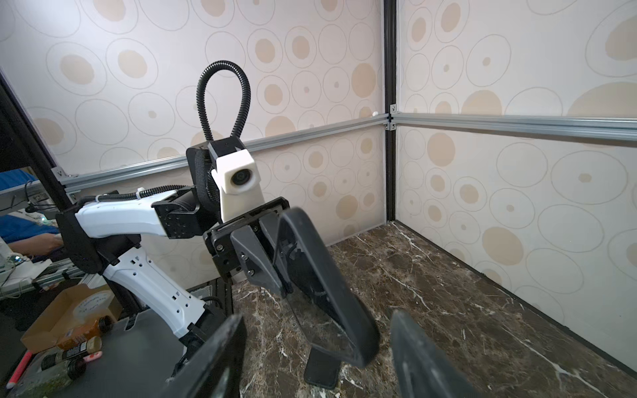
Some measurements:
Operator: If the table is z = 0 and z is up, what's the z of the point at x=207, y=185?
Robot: About 44.7 centimeters
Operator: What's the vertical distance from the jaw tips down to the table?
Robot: About 45.1 centimeters
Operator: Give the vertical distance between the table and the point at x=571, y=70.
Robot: About 50.6 centimeters
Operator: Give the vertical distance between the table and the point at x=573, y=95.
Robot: About 46.5 centimeters
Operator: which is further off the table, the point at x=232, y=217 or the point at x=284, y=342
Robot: The point at x=232, y=217
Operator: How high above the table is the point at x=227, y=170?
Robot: About 48.5 centimeters
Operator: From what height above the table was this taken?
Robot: About 53.5 centimeters
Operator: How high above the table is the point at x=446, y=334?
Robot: About 0.0 centimeters
